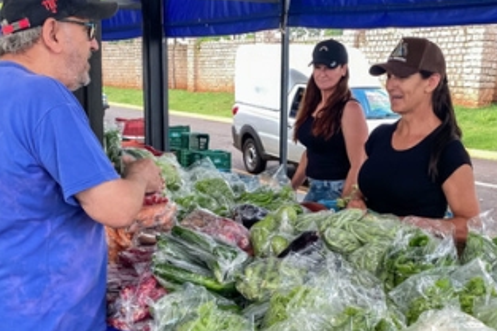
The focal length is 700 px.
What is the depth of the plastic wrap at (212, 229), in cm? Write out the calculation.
Opposite edges: (181, 219), (250, 247)
Physical size ~ 28.7 cm
Size in the image = sqrt((250 - 181)**2 + (247 - 219)**2) = 74 px
Depth = focal length * physical size / size in the image = 700 * 28.7 / 74 = 271.5 cm
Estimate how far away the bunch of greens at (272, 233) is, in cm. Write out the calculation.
Opposite edges: (252, 251), (302, 210)
Physical size ~ 23.9 cm
Size in the image = sqrt((302 - 252)**2 + (251 - 210)**2) = 65 px
Depth = focal length * physical size / size in the image = 700 * 23.9 / 65 = 257.4 cm
